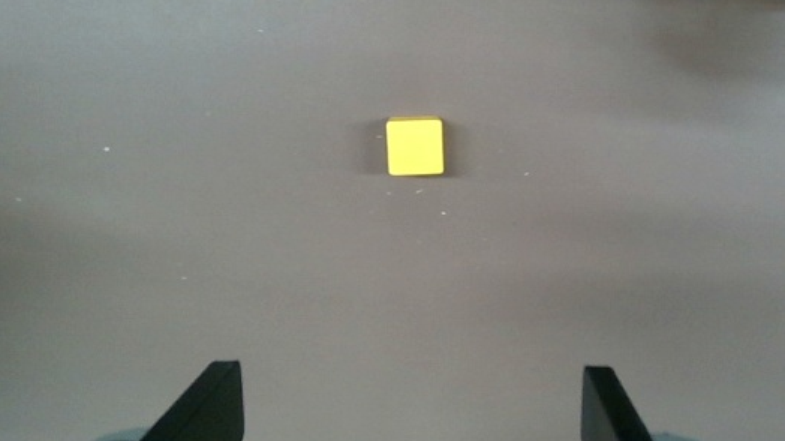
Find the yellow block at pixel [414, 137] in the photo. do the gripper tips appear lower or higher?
lower

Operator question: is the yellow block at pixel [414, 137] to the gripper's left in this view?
yes

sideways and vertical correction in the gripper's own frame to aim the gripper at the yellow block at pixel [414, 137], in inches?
0.9 to the left, 1.8 up

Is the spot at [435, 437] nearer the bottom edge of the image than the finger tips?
yes

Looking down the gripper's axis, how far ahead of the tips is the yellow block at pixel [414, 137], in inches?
14.7

